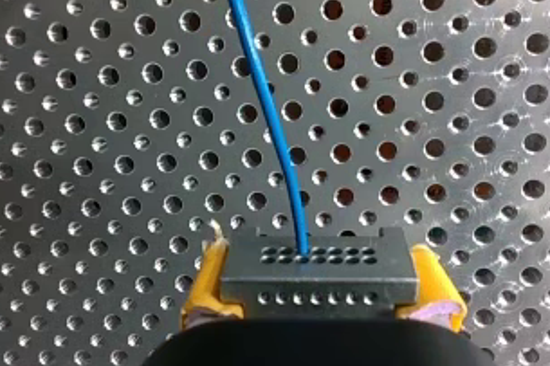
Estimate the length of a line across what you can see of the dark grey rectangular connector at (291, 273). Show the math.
Actual size ≈ 4.0 cm
Opposite edges: (224, 273), (413, 273)
Apparent size = 413 − 224 = 189 px
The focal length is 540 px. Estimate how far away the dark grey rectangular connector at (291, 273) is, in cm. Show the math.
Depth = focal length × actual size ÷ apparent size = 540 × 4.0 ÷ 189 = 11.4 cm
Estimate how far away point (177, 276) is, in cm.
26.3
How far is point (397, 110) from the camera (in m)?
0.230
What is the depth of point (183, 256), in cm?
26.0
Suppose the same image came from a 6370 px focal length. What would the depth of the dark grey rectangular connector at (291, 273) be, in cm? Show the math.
Depth = focal length × actual size ÷ apparent size = 6370 × 4.0 ÷ 189 = 134.8 cm
